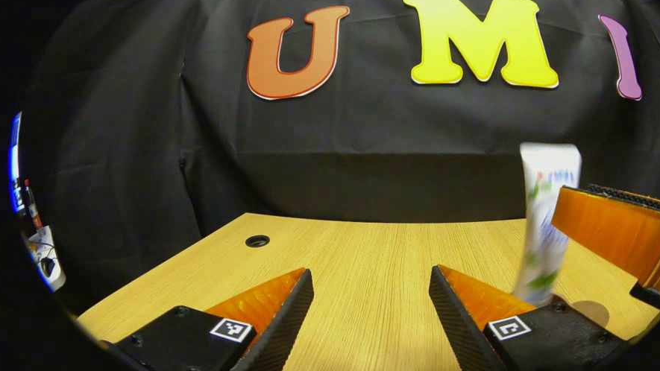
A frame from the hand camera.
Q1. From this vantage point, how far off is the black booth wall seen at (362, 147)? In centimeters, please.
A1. 47.0 centimeters

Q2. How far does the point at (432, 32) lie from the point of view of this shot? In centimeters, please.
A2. 36.8 centimeters

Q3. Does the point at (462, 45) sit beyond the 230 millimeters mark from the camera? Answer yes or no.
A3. yes

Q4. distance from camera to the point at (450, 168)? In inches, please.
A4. 16.5 inches

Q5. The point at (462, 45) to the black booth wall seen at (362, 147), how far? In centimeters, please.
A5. 33.0 centimeters

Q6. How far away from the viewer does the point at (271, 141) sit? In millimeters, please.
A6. 544 millimeters

